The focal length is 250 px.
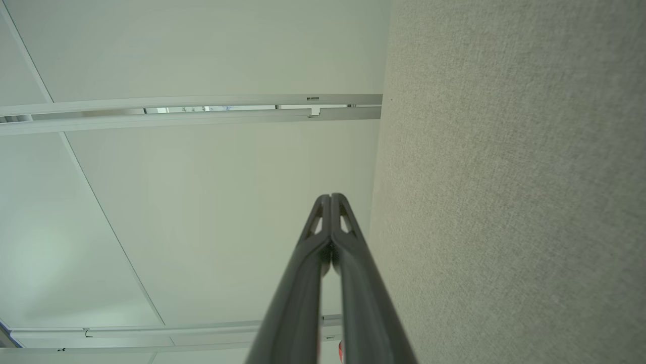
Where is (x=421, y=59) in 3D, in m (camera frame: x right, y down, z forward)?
(0.110, -0.135, 0.273)

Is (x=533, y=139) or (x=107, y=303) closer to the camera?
(x=533, y=139)

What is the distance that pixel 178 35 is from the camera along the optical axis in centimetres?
65.1

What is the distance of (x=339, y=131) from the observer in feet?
2.602

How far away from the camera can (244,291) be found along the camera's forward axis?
1.097 m

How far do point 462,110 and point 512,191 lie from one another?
79 mm

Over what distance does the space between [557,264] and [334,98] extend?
0.685m

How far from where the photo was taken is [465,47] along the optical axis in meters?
0.197

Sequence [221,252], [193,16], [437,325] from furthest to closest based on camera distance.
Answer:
[221,252]
[193,16]
[437,325]

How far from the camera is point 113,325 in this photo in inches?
44.99

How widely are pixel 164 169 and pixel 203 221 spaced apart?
0.231 m

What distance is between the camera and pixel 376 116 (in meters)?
0.774

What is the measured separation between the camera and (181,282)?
104.4 cm

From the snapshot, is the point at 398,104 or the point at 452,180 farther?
the point at 398,104

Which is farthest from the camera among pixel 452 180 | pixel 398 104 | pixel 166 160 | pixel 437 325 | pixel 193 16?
pixel 166 160

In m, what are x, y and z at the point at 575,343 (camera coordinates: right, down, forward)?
(0.141, 0.091, 0.129)

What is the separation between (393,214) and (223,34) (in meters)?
0.645

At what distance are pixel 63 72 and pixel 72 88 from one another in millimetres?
47

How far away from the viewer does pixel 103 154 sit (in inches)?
30.46

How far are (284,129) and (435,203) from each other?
610mm

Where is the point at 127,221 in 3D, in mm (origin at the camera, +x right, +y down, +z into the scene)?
(-714, 149, 889)

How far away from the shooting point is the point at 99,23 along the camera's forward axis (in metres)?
0.623

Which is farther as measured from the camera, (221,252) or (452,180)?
(221,252)
